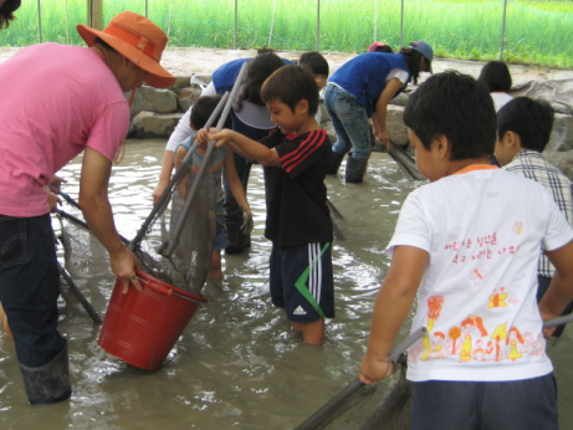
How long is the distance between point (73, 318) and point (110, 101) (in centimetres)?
160

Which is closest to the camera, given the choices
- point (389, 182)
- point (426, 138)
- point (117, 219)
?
point (426, 138)

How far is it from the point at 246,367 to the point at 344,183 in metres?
4.05

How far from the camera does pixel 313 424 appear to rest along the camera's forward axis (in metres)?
2.30

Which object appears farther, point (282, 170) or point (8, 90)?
point (282, 170)

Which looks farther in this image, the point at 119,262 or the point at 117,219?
the point at 117,219

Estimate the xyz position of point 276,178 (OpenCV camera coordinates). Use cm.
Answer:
(-5, -17, 341)

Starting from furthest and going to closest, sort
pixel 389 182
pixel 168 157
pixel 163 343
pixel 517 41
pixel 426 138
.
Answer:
pixel 517 41 → pixel 389 182 → pixel 168 157 → pixel 163 343 → pixel 426 138

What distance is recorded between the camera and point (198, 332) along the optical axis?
3.73 metres

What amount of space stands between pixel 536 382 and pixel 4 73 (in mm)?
1959

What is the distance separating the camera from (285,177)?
3363 millimetres

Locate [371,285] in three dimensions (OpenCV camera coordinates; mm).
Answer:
(510, 424, 4497)

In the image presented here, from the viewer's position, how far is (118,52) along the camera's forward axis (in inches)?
107

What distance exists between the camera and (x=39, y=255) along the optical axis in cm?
263

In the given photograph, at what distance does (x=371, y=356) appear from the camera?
1.88 m

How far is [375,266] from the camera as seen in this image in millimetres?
4830

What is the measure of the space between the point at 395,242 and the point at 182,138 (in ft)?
8.46

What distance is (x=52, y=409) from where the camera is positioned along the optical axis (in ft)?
9.47

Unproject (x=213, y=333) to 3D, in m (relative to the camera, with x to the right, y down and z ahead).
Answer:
(-0.37, 0.60, 3.72)

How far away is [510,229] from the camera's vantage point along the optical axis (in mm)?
1821

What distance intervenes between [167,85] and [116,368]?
1292 mm

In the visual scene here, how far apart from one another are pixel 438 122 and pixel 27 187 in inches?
56.7

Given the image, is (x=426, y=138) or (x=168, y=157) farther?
(x=168, y=157)
